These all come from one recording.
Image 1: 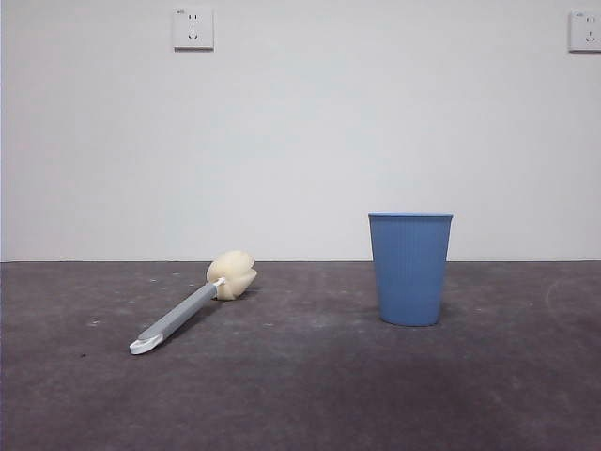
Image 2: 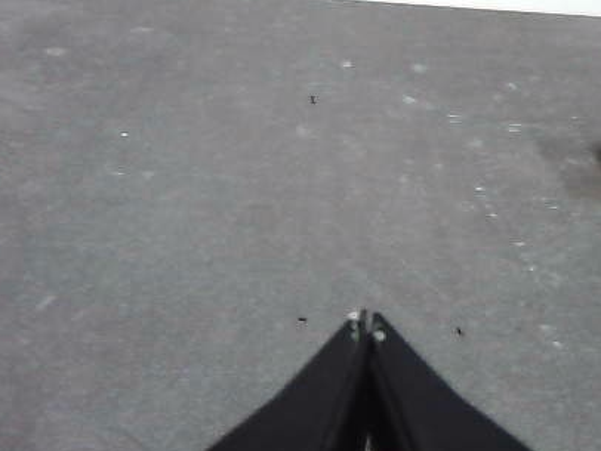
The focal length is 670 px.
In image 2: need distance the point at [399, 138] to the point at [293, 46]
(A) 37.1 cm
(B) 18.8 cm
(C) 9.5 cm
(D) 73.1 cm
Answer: B
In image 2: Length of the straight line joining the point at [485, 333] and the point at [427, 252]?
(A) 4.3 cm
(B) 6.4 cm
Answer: B
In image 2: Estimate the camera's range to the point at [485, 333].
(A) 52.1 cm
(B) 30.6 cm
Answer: B
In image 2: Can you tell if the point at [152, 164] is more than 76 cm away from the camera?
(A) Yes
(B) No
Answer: B
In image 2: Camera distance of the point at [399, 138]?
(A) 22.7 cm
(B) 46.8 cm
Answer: B
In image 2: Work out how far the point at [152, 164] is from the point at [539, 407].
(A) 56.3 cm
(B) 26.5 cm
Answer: B
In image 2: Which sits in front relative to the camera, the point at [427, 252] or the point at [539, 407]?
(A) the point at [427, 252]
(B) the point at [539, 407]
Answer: B
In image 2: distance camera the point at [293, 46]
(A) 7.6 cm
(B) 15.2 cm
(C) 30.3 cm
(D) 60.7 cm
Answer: D
